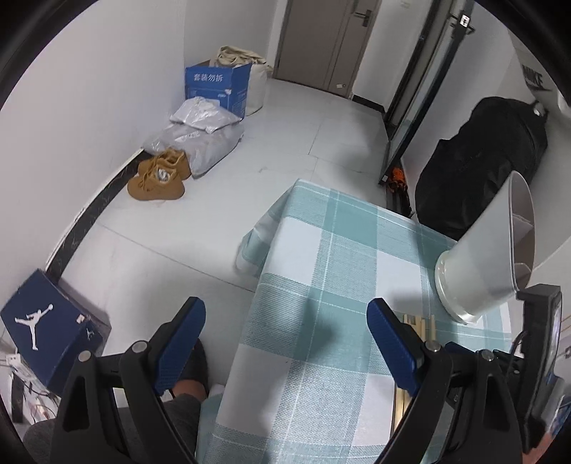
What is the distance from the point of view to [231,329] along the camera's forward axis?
1.851 feet

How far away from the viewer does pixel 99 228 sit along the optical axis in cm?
62.9

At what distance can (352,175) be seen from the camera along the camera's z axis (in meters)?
1.044

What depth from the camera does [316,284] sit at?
211 mm

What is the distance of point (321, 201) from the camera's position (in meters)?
0.277

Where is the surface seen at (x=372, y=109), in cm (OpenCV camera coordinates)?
(91.2, -140.0, 184.9)

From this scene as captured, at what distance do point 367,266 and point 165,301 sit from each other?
0.570 m

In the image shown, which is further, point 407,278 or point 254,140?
point 254,140

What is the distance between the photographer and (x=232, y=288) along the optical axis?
62.9 centimetres

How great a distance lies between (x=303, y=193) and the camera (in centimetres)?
27.9

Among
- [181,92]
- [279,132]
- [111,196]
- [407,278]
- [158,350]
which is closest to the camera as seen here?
[158,350]

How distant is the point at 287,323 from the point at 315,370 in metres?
0.050

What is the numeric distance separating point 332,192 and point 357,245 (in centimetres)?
8.7

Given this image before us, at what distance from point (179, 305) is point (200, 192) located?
45.1cm

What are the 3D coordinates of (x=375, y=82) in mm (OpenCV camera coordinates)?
(916, -1636, 1642)

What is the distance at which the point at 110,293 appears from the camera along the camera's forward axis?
526mm

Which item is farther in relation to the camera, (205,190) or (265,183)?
(265,183)

